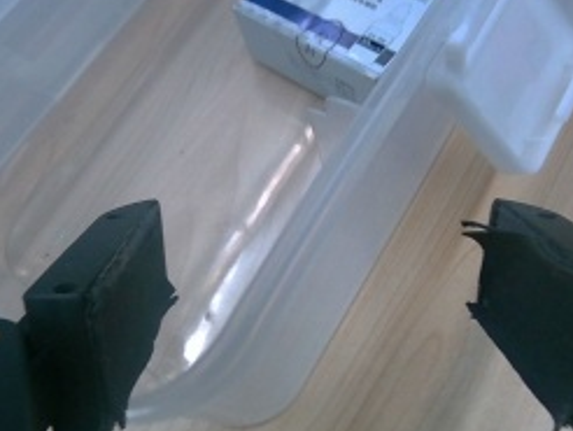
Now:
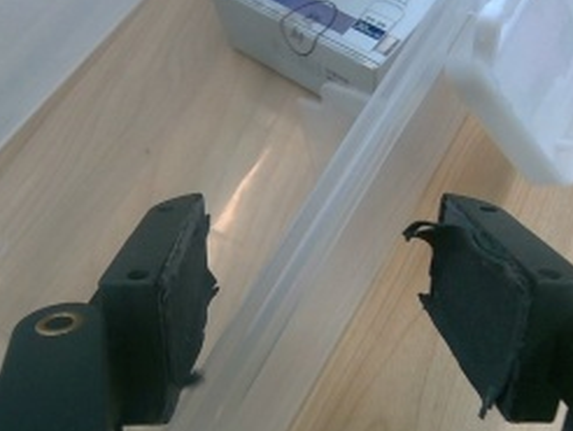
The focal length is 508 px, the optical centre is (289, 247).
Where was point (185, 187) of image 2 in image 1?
[211, 183]
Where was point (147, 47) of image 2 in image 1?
[179, 62]
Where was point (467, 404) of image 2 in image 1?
hidden
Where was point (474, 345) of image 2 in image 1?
on the gripper
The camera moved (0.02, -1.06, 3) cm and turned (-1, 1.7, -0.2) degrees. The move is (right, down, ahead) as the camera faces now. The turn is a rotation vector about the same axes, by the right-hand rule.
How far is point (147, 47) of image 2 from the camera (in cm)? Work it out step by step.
In image 1: (179, 62)
Lens distortion: small
Corrected for the turn = (179, 62) rotated by (1, -1.7, 0.2) degrees = (163, 50)
Shift in x = 163 - 147 = 16 px
Pixels from centre = 163 - 289 = -126 px
Depth = (focal length * move right - pixels from centre * move ahead) / shift = (508 * 0.02 - (-126) * 3) / 16 = (10.16 - (-378)) / 16 = 388.16 / 16 = 24.3 cm
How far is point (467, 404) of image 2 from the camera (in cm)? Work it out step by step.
In image 1: hidden, so can't triangulate
Estimated depth ~ 16.6 cm
